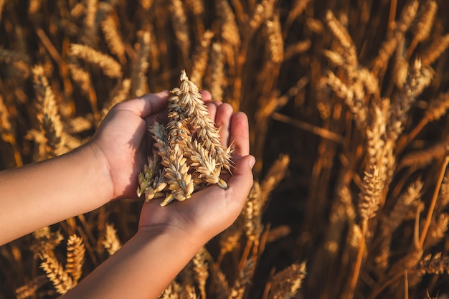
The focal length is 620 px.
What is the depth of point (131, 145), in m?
0.51
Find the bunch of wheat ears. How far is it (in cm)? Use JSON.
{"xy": [184, 149], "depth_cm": 46.8}
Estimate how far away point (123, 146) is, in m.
0.50
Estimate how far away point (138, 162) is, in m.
0.51
